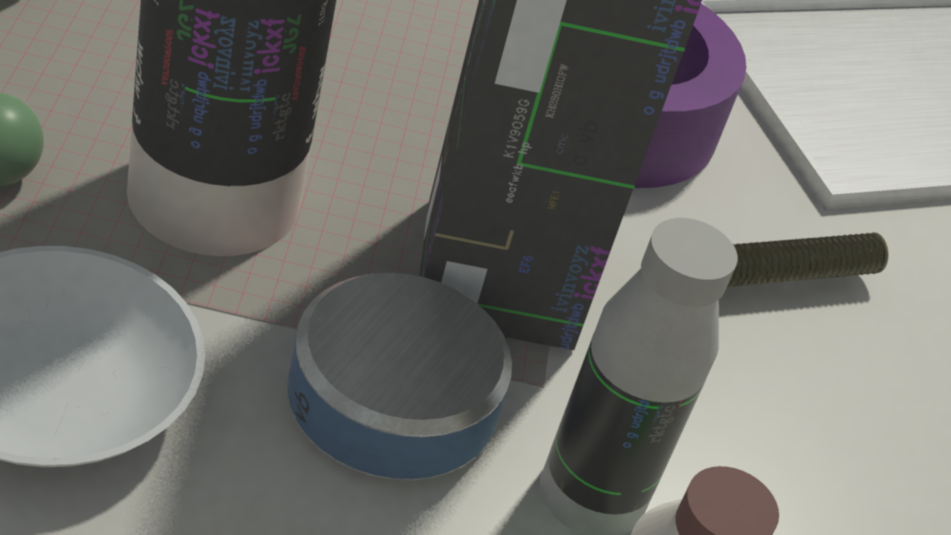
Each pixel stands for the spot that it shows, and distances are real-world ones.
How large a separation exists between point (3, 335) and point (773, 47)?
46.4 cm

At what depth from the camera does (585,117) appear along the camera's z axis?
0.583 meters

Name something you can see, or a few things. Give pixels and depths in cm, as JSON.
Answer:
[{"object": "bottle", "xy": [639, 381], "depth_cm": 54.0}]

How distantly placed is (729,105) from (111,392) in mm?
331

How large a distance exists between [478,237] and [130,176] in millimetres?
156

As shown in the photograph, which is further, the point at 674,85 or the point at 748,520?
the point at 674,85

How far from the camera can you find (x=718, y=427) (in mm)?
654

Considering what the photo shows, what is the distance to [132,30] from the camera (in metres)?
0.765

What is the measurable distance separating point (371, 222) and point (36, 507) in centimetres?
21.0

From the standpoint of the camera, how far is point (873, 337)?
28.17 inches

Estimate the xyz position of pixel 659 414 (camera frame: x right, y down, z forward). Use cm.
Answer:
(6.5, 5.2, 55.0)

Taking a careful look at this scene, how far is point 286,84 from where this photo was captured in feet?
2.007

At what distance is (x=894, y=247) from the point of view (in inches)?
30.20

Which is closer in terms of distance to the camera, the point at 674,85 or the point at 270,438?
the point at 270,438

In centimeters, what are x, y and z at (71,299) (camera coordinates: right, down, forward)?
(-16.0, 1.3, 61.8)

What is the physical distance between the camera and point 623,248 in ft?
2.377

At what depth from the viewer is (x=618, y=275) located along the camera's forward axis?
71.0cm

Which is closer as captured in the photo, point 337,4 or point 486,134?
point 486,134
